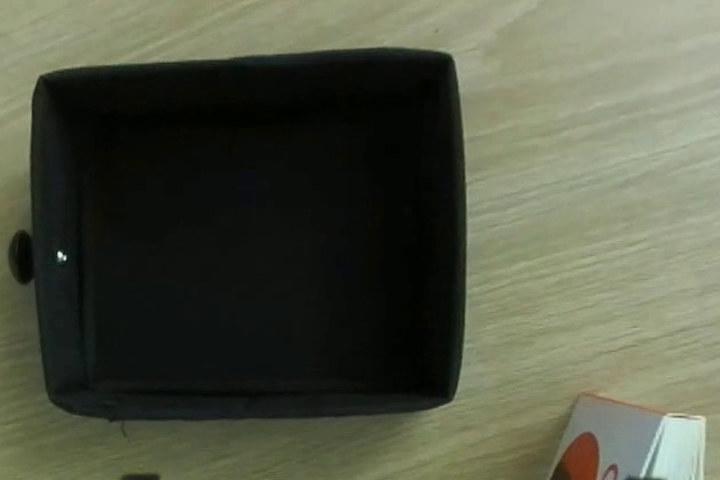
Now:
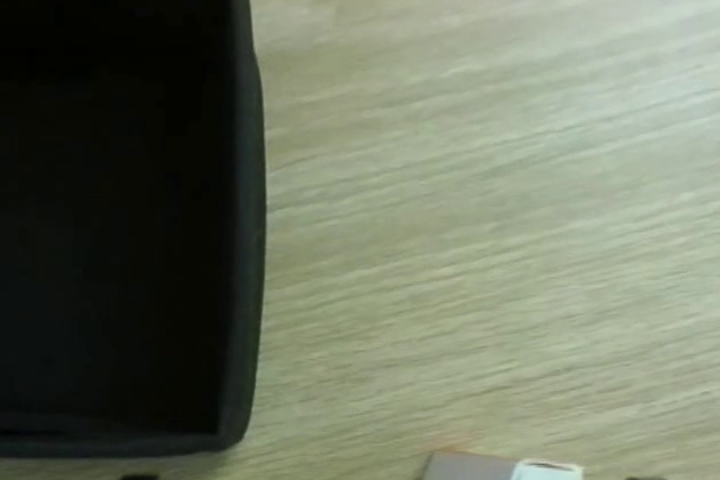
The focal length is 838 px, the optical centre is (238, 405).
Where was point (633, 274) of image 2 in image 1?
out of view
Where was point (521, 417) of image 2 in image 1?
[645, 367]
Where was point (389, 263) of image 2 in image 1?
[544, 256]
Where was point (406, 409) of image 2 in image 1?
[558, 364]
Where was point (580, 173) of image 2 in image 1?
[692, 181]
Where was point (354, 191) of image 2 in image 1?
[518, 203]
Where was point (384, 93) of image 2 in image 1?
[540, 126]
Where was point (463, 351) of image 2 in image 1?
[601, 320]
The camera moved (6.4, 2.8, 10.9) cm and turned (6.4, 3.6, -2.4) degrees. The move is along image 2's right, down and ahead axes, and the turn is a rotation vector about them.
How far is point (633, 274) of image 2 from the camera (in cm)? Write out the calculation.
Same point in image 1: out of view, so can't triangulate
Estimated depth ≈ 27.1 cm
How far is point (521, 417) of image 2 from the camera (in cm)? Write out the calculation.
Same point in image 1: (645, 367)
Lens distortion: small
With the camera's turn undone = (645, 367) rotated by (-6.4, -3.6, 2.4) degrees = (582, 476)
Parallax in x = 582 − 521 = 61 px
Pixels from centre = 582 − 238 = 344 px
Depth = (focal length × move right − pixels from centre × move ahead) ÷ parallax = (838 × 6.4 − 344 × 10.9) ÷ 61 = (5363.2 − 3749.6) ÷ 61 = 1613.6 ÷ 61 = 26.5 cm
